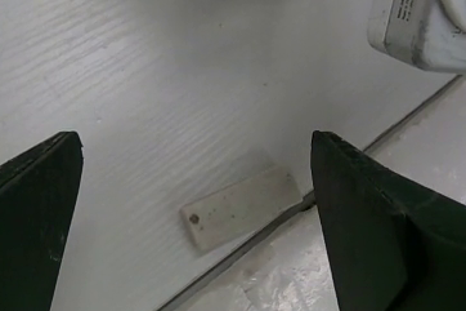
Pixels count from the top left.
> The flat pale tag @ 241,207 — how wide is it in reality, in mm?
about 24 mm
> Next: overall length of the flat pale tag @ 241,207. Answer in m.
about 0.054 m
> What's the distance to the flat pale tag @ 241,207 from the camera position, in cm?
about 22.8 cm
